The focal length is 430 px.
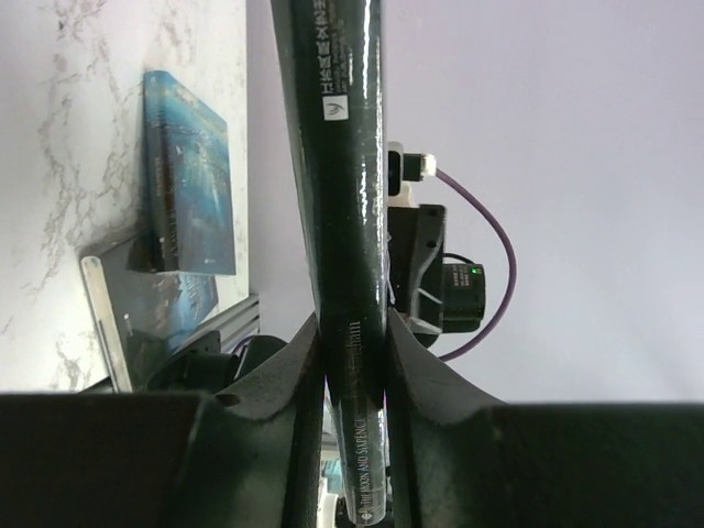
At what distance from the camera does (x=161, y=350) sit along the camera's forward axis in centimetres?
47.0

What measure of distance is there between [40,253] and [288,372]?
1.103ft

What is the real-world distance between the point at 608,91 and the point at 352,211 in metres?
0.83

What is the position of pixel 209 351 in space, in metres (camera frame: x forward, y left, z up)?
(0.614, 0.212, -0.123)

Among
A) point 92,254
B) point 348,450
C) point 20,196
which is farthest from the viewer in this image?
point 92,254

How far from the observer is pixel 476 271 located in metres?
0.41

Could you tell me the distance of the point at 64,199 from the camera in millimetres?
356

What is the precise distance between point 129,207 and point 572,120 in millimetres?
717

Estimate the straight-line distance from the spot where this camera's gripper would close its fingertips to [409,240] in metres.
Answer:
0.19

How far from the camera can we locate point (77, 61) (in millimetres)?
365

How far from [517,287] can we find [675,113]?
400mm

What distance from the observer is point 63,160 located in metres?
0.35

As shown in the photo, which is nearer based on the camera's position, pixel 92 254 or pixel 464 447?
pixel 464 447

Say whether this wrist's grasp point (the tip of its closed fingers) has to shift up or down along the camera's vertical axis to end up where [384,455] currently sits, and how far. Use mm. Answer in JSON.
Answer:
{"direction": "down", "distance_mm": 47}

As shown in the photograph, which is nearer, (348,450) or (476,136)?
(348,450)

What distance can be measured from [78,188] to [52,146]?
0.04 m

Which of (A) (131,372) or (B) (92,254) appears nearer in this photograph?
(B) (92,254)

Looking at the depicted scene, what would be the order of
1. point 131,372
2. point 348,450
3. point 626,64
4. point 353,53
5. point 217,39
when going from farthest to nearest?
point 626,64, point 217,39, point 131,372, point 348,450, point 353,53

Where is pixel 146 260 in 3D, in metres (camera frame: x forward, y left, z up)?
(0.442, 0.218, 0.005)

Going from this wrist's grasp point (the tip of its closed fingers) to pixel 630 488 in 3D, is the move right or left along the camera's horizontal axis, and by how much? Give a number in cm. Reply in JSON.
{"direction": "right", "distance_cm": 2.1}

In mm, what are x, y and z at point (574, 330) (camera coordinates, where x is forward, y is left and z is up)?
(809, -409, -123)

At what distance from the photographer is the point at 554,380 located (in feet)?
2.71

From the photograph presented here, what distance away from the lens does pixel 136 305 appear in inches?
16.76

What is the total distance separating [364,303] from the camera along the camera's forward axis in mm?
109

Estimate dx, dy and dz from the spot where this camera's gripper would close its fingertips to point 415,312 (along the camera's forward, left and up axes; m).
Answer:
(0.141, -0.040, -0.013)

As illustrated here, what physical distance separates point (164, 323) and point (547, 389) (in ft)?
2.31

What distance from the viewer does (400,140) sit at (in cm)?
78.6
